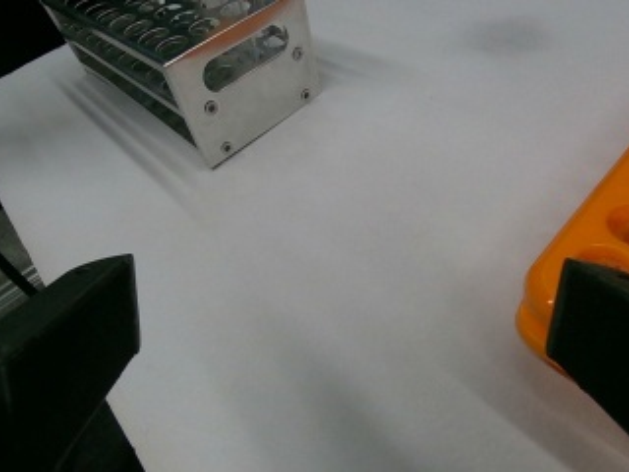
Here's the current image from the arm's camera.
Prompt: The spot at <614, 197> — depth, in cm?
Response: 15.0

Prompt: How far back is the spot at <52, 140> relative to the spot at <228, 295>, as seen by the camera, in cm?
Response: 13.1

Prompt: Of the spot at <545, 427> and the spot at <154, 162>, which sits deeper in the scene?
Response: spot at <154, 162>

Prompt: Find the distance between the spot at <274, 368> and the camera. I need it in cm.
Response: 18.5

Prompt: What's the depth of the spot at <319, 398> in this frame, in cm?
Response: 17.3

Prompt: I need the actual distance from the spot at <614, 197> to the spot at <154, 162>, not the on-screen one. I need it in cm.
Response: 26.5

